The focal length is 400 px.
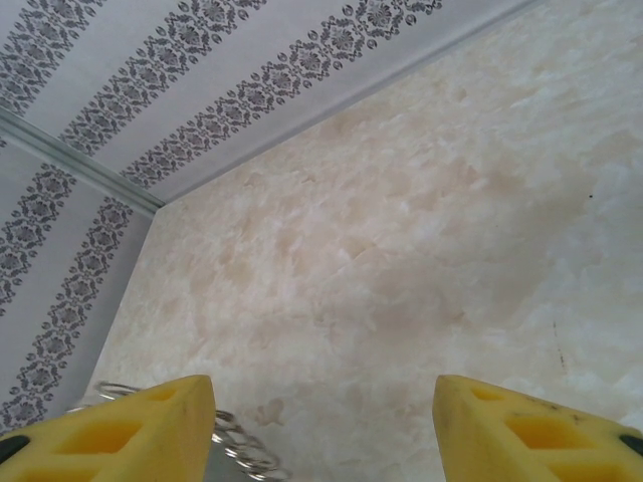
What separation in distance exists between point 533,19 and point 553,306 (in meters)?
0.33

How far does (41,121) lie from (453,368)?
0.87m

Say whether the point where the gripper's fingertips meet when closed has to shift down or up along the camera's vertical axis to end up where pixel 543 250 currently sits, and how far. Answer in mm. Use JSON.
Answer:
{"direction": "up", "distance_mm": 31}

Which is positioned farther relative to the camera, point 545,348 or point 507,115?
point 507,115

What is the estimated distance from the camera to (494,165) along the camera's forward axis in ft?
1.22

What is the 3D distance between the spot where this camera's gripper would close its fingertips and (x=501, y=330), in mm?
248

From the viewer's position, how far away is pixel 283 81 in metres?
0.62

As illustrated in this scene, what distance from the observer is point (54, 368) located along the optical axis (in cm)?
75.0

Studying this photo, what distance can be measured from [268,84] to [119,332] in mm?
539

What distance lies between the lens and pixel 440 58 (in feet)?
1.63

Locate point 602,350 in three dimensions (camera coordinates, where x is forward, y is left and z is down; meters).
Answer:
(0.252, -0.181, 0.068)

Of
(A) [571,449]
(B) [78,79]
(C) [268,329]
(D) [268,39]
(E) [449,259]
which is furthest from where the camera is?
(B) [78,79]

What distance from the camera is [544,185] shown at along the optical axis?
12.99 inches

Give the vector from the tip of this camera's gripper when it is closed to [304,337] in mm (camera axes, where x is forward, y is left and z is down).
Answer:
(337, 19, 66)

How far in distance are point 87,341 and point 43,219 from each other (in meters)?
0.27

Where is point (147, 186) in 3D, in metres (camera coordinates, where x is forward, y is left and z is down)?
(0.922, 0.409, -0.138)

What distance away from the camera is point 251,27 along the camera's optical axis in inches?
21.47

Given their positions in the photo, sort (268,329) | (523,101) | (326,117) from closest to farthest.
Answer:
(523,101) < (268,329) < (326,117)

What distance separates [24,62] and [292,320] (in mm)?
637

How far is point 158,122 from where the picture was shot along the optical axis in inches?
28.94

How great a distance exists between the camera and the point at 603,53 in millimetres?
349

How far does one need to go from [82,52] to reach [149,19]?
0.15 metres

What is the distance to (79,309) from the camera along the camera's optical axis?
31.73 inches

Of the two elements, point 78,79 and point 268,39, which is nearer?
point 268,39

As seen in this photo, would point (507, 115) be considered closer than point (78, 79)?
Yes

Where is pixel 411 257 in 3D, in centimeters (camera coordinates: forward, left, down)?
(38.6, -8.7, 1.2)

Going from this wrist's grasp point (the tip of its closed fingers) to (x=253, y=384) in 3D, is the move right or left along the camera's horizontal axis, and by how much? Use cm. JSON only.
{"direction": "left", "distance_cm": 7.8}
